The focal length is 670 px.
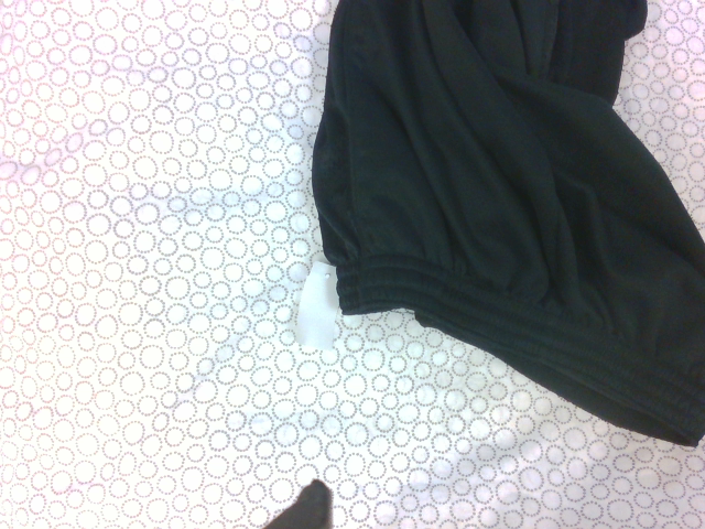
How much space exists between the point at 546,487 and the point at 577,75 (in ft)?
0.96

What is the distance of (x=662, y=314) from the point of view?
0.42m

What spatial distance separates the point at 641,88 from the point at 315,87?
24.0 cm

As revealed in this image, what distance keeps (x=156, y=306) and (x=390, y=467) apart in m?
0.21

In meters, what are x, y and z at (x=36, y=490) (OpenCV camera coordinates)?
(-0.226, 0.167, 0.482)

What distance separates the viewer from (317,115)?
1.621 feet

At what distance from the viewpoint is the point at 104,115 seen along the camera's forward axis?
490mm

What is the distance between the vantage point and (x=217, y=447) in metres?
0.48

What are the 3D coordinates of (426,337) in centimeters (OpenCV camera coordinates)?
(5.3, 5.9, 48.7)

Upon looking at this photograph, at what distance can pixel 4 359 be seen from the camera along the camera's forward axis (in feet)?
1.59

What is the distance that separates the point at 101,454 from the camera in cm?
48.2

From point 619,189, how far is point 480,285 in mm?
113

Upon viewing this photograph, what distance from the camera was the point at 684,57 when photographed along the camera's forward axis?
49.6 cm

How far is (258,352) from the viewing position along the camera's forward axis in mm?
484

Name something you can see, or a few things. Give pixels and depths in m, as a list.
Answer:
- black fabric [518,186]: 0.431 m
- small white tag [318,304]: 0.483 m
